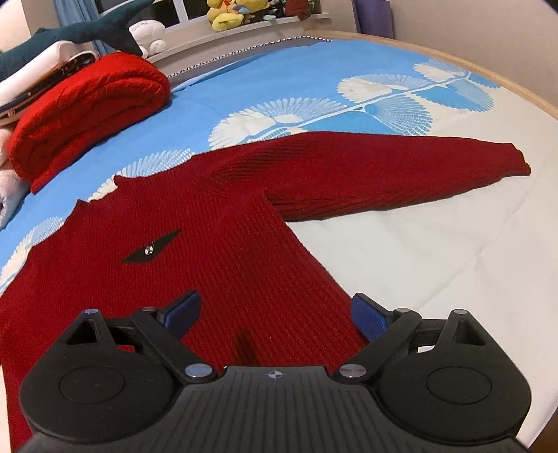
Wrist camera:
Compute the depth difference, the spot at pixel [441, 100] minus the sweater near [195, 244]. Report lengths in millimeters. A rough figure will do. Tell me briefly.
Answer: Around 164mm deeper.
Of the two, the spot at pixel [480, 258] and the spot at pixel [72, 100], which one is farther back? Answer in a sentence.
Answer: The spot at pixel [72, 100] is further away.
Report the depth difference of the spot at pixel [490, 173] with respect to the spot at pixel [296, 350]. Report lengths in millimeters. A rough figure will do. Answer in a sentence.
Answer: The gap is 85mm.
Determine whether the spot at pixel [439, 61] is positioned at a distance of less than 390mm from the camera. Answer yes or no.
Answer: No
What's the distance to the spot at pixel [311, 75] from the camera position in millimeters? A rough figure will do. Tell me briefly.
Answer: Looks like 636mm.
